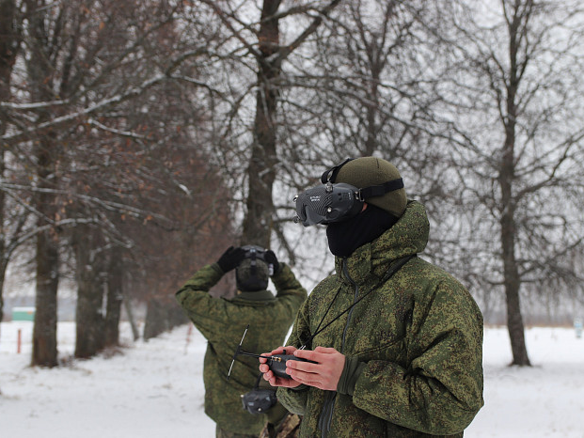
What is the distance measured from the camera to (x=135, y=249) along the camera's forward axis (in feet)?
45.2

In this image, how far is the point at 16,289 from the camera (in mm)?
23550

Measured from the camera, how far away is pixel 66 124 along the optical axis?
616 centimetres

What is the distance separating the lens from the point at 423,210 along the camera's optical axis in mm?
1733

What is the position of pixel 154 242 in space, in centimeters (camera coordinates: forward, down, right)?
(1577, 72, -411)

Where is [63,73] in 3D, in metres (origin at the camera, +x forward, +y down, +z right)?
(9.33, -2.57, -4.04)

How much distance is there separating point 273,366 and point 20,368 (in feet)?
44.9

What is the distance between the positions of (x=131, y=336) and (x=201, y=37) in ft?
104

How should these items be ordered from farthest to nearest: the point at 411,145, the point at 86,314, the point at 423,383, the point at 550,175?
the point at 86,314
the point at 550,175
the point at 411,145
the point at 423,383

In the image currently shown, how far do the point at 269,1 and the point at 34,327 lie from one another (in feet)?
35.1

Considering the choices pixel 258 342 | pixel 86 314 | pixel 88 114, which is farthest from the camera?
pixel 86 314

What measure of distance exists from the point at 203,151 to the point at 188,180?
85.4 inches

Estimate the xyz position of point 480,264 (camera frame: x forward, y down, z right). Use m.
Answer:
(10.17, 0.89, 3.67)

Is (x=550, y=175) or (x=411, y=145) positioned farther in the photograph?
(x=550, y=175)

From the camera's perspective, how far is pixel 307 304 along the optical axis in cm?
204

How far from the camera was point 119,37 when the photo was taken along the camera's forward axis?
722cm

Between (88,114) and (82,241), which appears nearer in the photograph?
(88,114)

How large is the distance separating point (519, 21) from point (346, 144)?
898 cm

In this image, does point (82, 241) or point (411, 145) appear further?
point (82, 241)

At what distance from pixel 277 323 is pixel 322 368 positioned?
2.37 m

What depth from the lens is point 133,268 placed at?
18.9 metres

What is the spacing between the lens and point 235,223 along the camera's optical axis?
357 inches

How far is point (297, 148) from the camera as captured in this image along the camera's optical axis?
811cm
